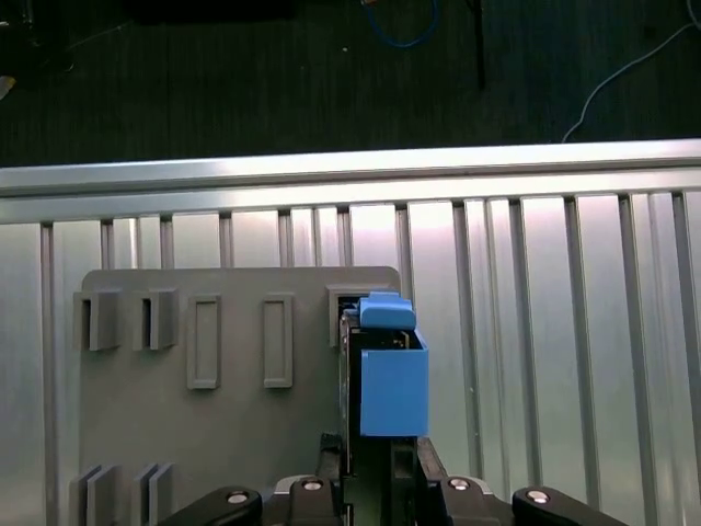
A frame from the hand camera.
The estimated depth of the plate near (236, 439) from the camera is 273 mm.
The scene depth at pixel (154, 289) is 270 mm.
The range from the camera to pixel (472, 307) is 295 mm.
Pixel (546, 118) sits 1155 mm from the camera.
Out of pixel (367, 322) and pixel (532, 77), closest to the camera is pixel (367, 322).
The range from the camera to pixel (46, 227) is 287 mm.
From the lens, pixel (135, 454) is about 270 mm away.
In the real scene, pixel (367, 322) and the plate near (236, 439) are separated by 183 mm, point to point.
